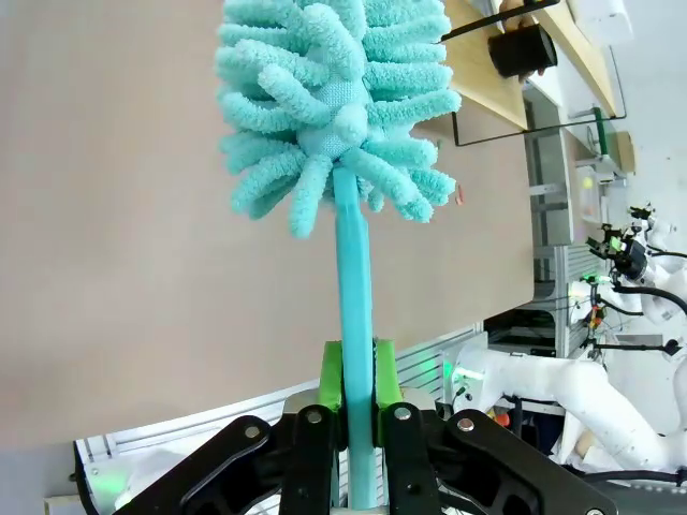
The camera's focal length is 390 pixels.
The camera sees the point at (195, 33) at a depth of 15.7 inches.
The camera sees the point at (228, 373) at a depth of 17.2 inches.
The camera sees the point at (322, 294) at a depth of 21.0 inches.
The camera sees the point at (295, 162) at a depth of 4.3 inches.
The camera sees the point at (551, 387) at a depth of 31.2 inches.
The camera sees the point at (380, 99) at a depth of 4.4 inches.
